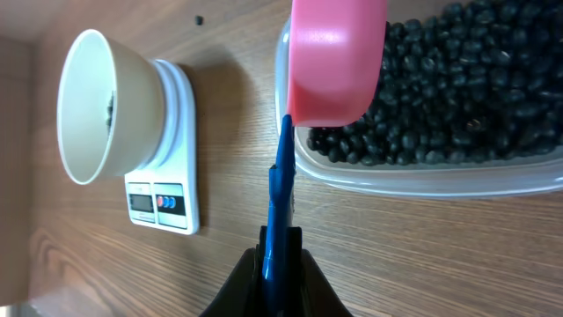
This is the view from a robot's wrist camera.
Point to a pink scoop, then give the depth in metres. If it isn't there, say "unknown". (x=339, y=53), 0.111 m
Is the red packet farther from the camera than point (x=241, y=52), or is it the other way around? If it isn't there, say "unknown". unknown
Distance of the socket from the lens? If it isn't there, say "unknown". unknown
